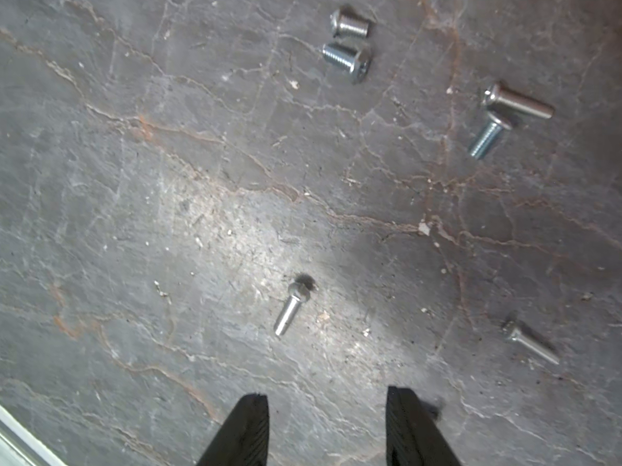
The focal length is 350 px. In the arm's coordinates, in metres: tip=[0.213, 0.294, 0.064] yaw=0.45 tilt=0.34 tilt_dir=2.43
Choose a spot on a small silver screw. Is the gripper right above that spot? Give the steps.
Small silver screw: at (298, 288)
Spot straight below the gripper: (347, 328)
Error right in the picture ≈ -0.020 m
Error up in the picture ≈ 0.018 m
Picture right, in the arm's axes = (cos(yaw), sin(yaw)) = (cos(0.45), sin(0.45)) = (0.900, 0.435)
Picture up, in the arm's axes = (-sin(yaw), cos(yaw)) = (-0.435, 0.900)
Move = error right × picture right + error up × picture up = -0.020 × (0.900, 0.435) + 0.018 × (-0.435, 0.900) = (-0.026, 0.007) m
Goal = tip + move = (0.213, 0.294) + (-0.026, 0.007) = (0.187, 0.301) m
Distance to move = √((-0.026)² + 0.007²) = 0.027 m
Lined up (within 0.02 m)? 0.027 ≥ 0.02, so no
